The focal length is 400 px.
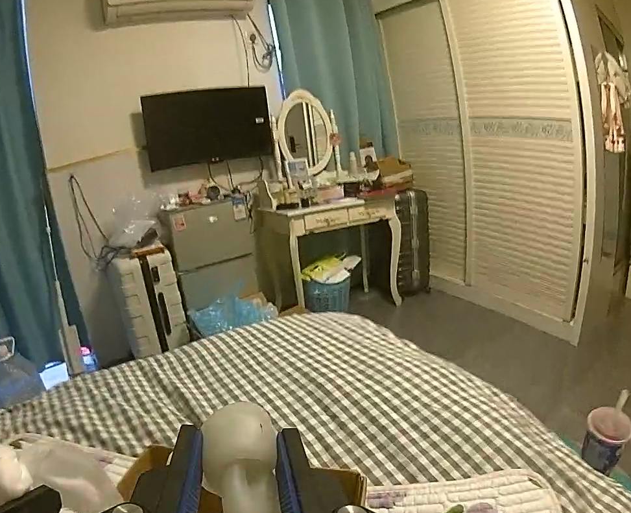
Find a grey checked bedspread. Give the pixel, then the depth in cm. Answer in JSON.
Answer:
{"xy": [369, 379], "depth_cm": 58.5}

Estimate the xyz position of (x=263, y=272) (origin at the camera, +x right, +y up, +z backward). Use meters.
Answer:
(-0.286, -0.086, -2.207)

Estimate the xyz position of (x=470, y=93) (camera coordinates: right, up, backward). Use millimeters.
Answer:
(962, 1007, -2163)

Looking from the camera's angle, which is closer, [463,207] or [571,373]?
[571,373]

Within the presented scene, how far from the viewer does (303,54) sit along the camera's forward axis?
2345 mm

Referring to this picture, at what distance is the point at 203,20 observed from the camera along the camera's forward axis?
203.4 centimetres

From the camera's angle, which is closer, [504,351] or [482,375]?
[482,375]

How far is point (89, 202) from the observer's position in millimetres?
1860

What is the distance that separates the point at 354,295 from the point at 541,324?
124.9 cm

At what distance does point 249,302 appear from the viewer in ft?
5.534

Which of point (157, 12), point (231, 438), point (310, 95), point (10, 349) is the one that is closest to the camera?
point (231, 438)

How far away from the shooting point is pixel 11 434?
16.93 inches

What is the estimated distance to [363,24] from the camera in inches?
98.37

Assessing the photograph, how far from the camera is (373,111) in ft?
8.771

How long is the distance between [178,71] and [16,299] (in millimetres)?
1561

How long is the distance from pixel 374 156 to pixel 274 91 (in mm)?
791

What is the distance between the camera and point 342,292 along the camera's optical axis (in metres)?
2.279

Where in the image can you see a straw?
[622, 399]

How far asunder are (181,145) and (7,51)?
1.183 meters
